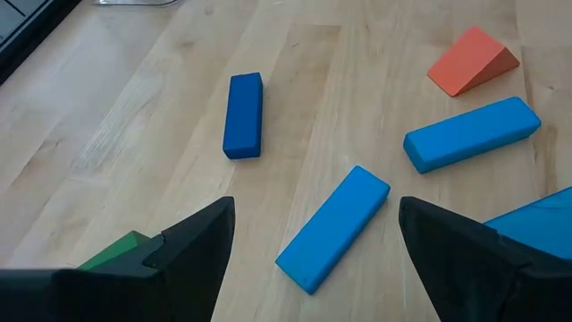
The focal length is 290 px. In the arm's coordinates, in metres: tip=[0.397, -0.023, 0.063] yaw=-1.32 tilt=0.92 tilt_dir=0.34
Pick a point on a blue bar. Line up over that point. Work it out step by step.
Blue bar: at (333, 229)
Where the gripper would land: (319, 254)
Offset right in the image ≈ 0.009 m
Offset up in the image ≈ 0.013 m
Image right, in the arm's axes = (cos(yaw), sin(yaw)) = (cos(-1.32), sin(-1.32)) = (0.248, -0.969)
Image up, in the arm's axes = (-sin(yaw), cos(yaw)) = (0.969, 0.248)
Move = offset right × image right + offset up × image up = 0.009 × (0.248, -0.969) + 0.013 × (0.969, 0.248) = (0.015, -0.005) m
Target = tip + move = (0.397, -0.023) + (0.015, -0.005) = (0.412, -0.028) m
Distance to move = √(0.015² + (-0.005)²) = 0.016 m
Lined up before moving (within 0.02 m)? 0.016 < 0.02, so yes
